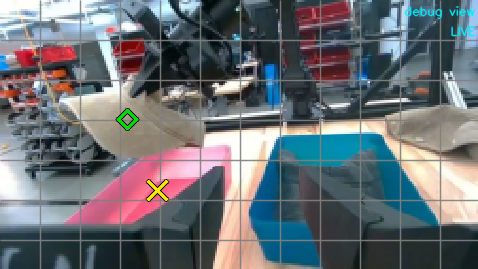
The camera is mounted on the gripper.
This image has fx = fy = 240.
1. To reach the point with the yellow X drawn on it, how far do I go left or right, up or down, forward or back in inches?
left 7.4, down 8.8, forward 13.3
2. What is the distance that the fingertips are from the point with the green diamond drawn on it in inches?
11.9
